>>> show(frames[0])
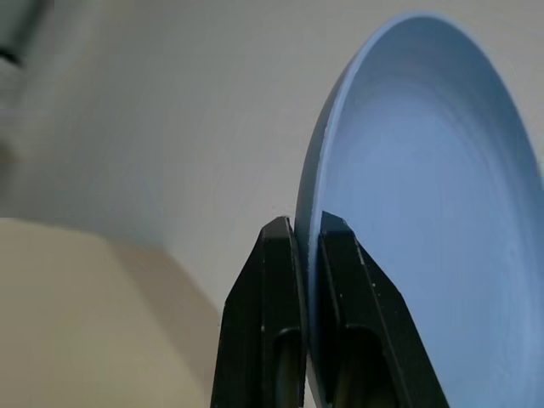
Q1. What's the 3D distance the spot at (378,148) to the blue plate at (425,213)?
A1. Straight line: 0.043 m.

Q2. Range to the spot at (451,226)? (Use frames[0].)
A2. 0.166 m.

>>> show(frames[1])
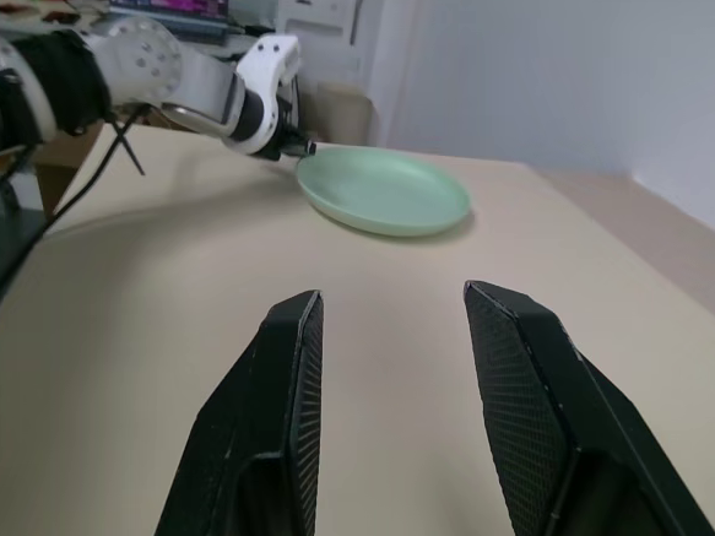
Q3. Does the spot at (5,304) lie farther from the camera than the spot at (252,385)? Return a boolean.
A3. true

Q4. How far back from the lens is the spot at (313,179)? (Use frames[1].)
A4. Close to 0.531 m.

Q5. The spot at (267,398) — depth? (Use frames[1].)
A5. 0.064 m or so.

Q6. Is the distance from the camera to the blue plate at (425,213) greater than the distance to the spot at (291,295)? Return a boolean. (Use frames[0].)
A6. true

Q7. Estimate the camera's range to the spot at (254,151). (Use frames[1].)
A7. Close to 0.461 m.

